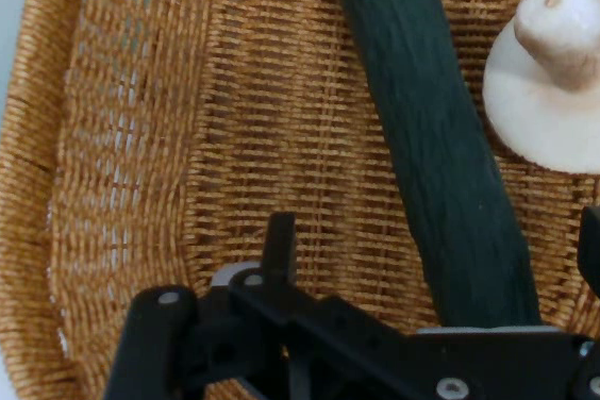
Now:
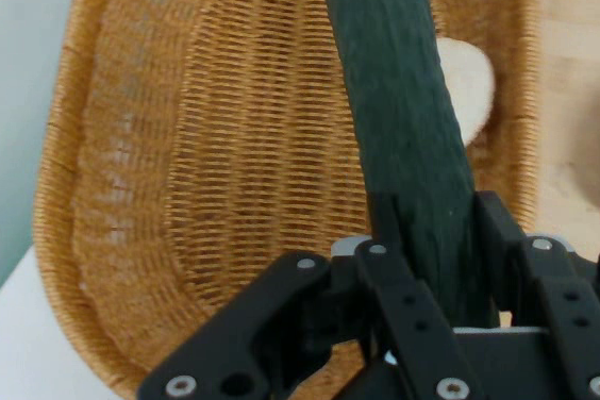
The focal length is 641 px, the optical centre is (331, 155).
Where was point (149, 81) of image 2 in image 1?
[162, 29]
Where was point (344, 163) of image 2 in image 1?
hidden
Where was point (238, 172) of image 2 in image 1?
[291, 168]
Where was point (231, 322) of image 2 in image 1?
on the gripper
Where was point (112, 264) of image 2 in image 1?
[110, 300]
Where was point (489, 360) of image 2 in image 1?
on the gripper
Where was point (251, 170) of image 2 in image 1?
[310, 165]
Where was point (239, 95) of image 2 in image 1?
[292, 53]
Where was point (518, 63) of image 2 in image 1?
out of view
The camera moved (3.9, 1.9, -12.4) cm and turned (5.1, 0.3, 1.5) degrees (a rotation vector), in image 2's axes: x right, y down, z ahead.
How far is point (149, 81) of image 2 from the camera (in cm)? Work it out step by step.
In image 1: (162, 29)
Lens distortion: small
Corrected for the turn = (162, 29) rotated by (-5.1, -0.3, -1.5) degrees = (158, 92)
Shift in y = 92 - 81 = 11 px
Pixels from centre = 92 - 155 = -63 px
Depth = (focal length × move down - pixels from centre × move ahead) / shift = (641 × 1.9 - (-63) × (-12.4)) / 11 = (1217.9 - 781.2) / 11 = 436.7 / 11 = 39.7 cm
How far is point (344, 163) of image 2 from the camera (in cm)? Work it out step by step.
In image 1: hidden, so can't triangulate
Depth by eye ≈ 39.2 cm
